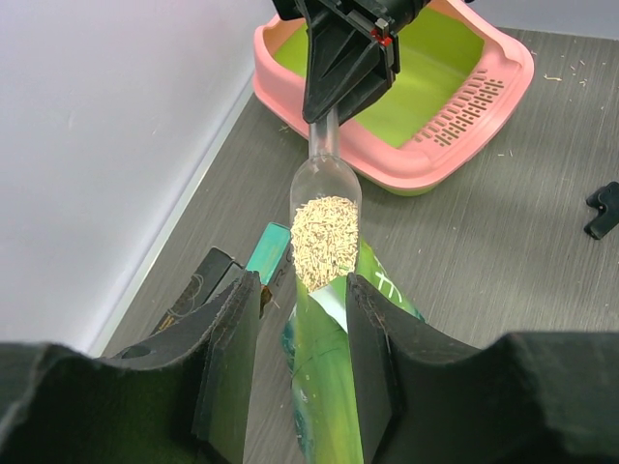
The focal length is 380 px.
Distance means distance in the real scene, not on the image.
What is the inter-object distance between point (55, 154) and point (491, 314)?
57.2cm

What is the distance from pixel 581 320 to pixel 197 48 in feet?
2.160

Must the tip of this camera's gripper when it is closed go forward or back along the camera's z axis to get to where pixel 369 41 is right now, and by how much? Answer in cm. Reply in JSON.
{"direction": "forward", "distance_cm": 14.3}

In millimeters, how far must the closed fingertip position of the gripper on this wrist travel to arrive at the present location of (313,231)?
156

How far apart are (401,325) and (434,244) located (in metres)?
0.450

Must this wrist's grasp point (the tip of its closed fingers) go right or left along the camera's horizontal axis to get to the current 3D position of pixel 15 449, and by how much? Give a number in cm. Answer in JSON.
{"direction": "left", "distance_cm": 2.0}

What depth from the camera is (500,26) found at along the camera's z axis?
0.633 meters

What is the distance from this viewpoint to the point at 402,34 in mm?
626

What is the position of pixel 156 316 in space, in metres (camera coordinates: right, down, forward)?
(-0.234, 0.125, 0.574)

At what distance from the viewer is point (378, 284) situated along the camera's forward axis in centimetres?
31.6

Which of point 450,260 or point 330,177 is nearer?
point 330,177

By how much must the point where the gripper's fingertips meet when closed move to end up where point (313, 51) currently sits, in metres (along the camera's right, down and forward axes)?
(0.006, -0.172, 0.170)

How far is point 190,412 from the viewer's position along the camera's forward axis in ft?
0.201

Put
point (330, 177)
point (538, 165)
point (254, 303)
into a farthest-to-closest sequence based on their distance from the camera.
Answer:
point (538, 165) → point (330, 177) → point (254, 303)

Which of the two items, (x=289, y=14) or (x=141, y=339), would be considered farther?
(x=141, y=339)

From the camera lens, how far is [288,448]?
46.3cm

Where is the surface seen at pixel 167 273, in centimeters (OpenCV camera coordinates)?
(-22.5, 6.2, 59.8)

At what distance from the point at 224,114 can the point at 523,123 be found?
1.627ft

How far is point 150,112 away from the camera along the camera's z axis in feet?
1.850

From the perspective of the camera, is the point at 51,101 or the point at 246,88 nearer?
the point at 51,101

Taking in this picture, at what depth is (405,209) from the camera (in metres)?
0.544

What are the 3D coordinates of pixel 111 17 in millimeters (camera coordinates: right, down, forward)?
(-248, -270, 468)

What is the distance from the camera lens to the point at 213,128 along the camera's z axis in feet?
2.259

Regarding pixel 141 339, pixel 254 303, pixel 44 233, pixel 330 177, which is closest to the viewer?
pixel 254 303

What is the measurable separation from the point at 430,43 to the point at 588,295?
0.426 metres

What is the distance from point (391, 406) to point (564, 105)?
0.633m

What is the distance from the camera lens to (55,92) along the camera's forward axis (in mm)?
438
